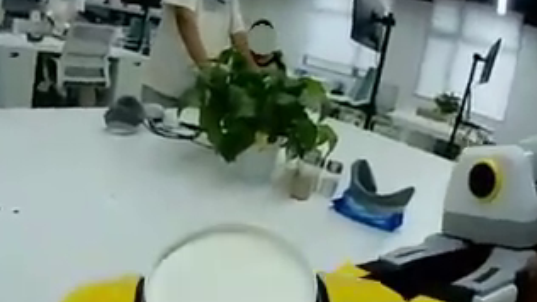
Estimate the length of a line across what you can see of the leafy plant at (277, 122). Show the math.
Actual size ≈ 38.9 cm
Endpoints: (189, 90), (336, 144)
Size in the image = √((336 − 189)² + (144 − 90)²) = 157 px
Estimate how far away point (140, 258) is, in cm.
49.5
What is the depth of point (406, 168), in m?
1.315
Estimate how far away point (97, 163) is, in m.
0.790
